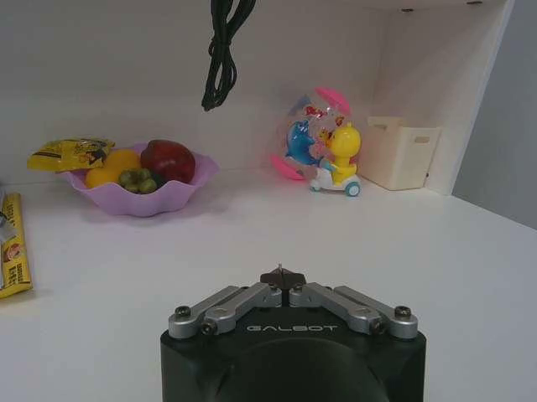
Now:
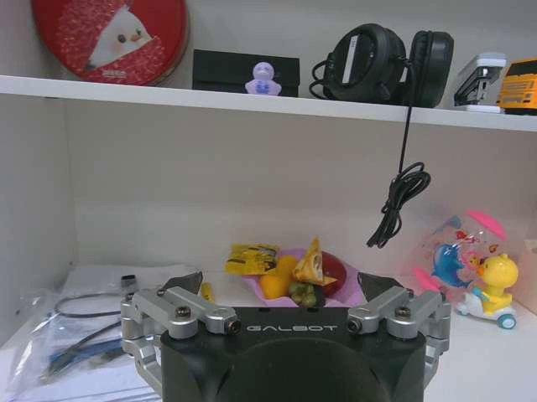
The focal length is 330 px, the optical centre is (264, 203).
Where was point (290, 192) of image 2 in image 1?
[118, 70]
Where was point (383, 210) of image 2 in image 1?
[211, 51]
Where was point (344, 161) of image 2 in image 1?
[181, 30]
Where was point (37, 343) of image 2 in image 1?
out of view
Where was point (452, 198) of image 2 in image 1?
[303, 80]
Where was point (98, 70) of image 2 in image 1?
out of view
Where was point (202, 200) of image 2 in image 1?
out of view
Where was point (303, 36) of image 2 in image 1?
out of view
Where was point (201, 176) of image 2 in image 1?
out of view
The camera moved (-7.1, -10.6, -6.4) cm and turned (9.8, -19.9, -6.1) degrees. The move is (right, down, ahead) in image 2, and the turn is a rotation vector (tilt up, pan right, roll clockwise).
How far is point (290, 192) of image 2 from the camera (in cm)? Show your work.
In image 1: (118, 70)
Lens distortion: small
Corrected for the turn = (118, 70) rotated by (-9.8, 19.9, 6.1) degrees = (255, 133)
Shift in y = 133 - 192 = -59 px
Pixels from centre = 133 - 203 = -70 px
Depth = (focal length * move down - pixels from centre * move ahead) / shift = (330 * (-10.6) - (-70) * (-6.4)) / (-59) = (-3498 - 448) / (-59) = -3946 / (-59) = 66.9 cm
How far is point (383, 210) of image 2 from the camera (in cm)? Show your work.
In image 1: (211, 51)
Lens distortion: small
Corrected for the turn = (211, 51) rotated by (-9.8, 19.9, 6.1) degrees = (339, 115)
Shift in y = 115 - 210 = -95 px
Pixels from centre = 115 - 203 = -88 px
Depth = (focal length * move down - pixels from centre * move ahead) / shift = (330 * (-10.6) - (-88) * (-6.4)) / (-95) = (-3498 - 563.2) / (-95) = -4061.2 / (-95) = 42.7 cm
